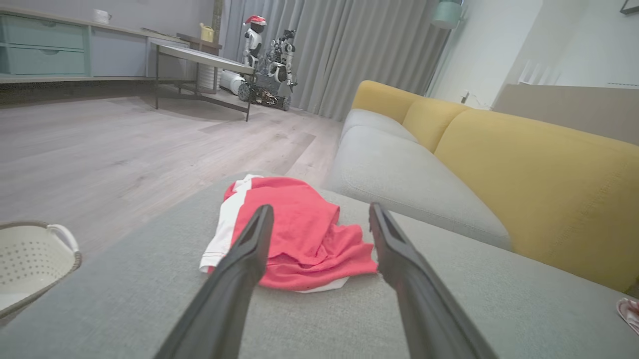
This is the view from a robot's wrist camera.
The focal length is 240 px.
Q: What is the depth value of the point at column 94, row 112?
a: 1.47 meters
b: 0.69 meters
c: 0.33 meters
A: a
Q: how far past the point at column 78, row 84 is the point at column 458, row 73, depth-wise
a: 0.29 meters
b: 0.62 meters
A: b
Q: How far back from the lens is the point at column 179, row 129?
a: 0.56 meters
b: 0.33 meters
c: 1.61 meters
d: 0.95 meters
A: c
Q: The point at column 303, row 86 or the point at column 64, row 327: which one is farther away from the camera?
a: the point at column 64, row 327
b: the point at column 303, row 86
A: b
